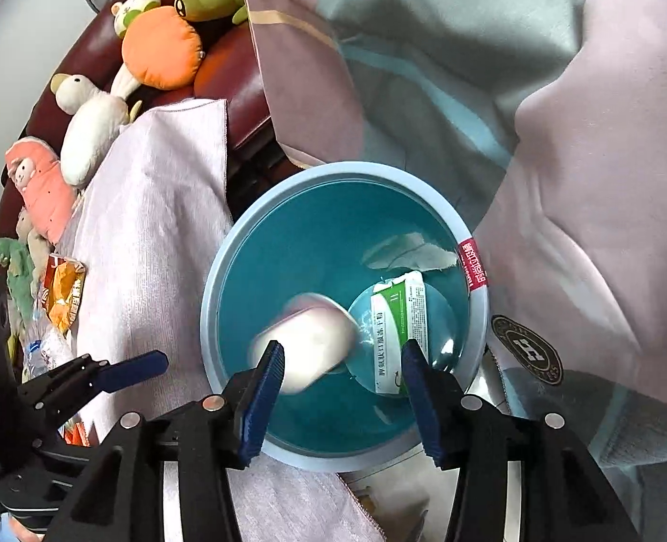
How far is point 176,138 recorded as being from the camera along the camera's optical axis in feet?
1.303

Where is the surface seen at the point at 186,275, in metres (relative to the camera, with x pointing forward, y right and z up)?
(0.274, -0.151, -0.004)

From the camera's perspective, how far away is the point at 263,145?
51.7 cm

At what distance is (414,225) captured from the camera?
8.69 inches

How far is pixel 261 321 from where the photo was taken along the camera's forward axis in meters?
0.297

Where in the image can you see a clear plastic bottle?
(45, 349)

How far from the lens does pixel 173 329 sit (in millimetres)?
220

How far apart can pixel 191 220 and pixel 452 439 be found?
352 millimetres

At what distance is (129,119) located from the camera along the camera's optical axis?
0.591 m

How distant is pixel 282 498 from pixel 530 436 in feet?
0.688

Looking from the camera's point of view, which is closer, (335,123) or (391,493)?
(335,123)

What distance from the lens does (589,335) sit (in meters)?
0.101

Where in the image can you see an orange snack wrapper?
(65, 292)

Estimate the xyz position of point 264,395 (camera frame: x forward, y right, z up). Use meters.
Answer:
(0.086, -0.022, -0.040)

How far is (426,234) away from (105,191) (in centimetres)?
48.0

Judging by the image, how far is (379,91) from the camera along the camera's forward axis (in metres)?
0.190

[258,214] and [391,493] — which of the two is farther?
[391,493]

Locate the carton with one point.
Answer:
(396,330)

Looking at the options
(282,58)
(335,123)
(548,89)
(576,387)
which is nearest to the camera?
(548,89)

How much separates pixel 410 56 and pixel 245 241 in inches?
8.18

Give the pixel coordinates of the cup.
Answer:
[310, 344]
